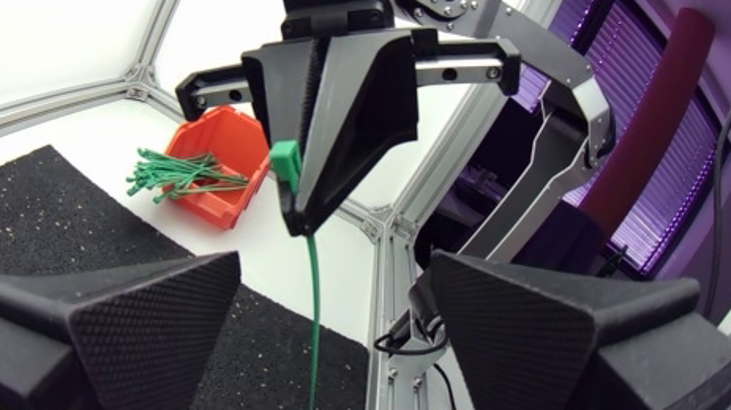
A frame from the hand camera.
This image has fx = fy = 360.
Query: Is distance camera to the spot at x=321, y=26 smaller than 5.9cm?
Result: No
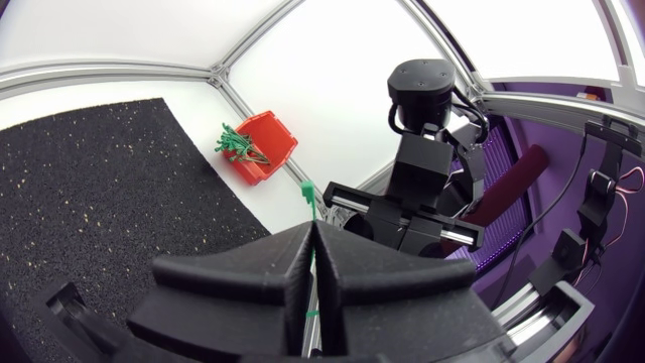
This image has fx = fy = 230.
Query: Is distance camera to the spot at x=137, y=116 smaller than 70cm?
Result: Yes
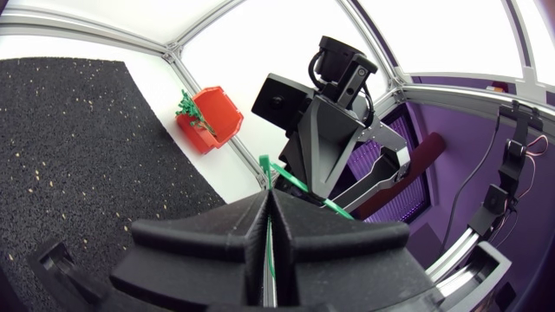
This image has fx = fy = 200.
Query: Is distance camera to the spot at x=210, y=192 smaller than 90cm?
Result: Yes
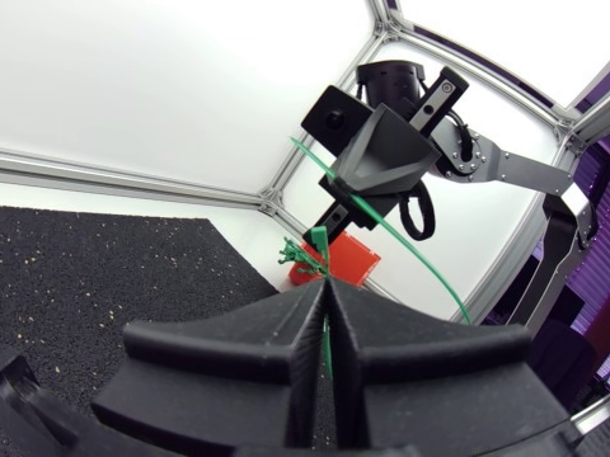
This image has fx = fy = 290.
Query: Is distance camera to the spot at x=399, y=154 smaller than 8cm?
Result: No
